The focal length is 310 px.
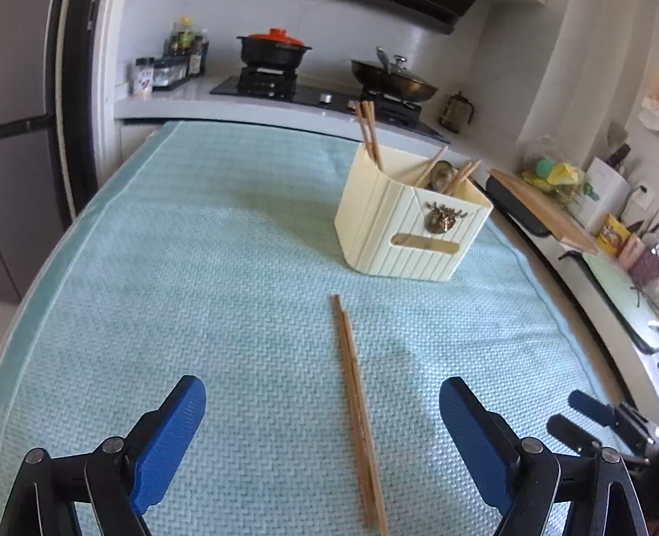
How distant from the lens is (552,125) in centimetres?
86.1

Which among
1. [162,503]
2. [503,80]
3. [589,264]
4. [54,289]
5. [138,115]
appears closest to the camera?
[162,503]

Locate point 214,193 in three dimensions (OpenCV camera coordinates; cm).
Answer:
(-16.9, -11.3, 43.5)

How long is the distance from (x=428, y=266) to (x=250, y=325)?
0.23m

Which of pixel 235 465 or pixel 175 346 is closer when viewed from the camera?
pixel 235 465

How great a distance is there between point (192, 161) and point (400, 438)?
0.53m

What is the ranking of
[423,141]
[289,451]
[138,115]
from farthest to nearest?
[423,141] → [138,115] → [289,451]

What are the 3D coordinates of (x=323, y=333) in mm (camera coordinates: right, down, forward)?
(-5, 62, 292)

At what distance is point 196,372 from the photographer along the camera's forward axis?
22.8cm

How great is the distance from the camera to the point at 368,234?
0.34 meters

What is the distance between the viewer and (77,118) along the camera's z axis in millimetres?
523

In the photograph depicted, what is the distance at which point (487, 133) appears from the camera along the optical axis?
3.474ft

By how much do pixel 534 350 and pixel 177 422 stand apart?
43.0 cm

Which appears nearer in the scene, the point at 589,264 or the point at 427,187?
the point at 427,187

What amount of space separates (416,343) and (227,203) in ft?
1.02

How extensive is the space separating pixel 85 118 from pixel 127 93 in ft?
0.50

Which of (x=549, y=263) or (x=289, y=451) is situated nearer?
(x=289, y=451)

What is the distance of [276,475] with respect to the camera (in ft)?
0.59

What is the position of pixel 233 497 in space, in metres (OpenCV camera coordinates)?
(-0.063, 0.151, 0.160)

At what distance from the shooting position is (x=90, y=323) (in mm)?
225

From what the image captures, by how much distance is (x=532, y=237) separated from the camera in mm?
615

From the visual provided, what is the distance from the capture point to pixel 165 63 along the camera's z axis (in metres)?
0.66

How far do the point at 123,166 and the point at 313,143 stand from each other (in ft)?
1.38
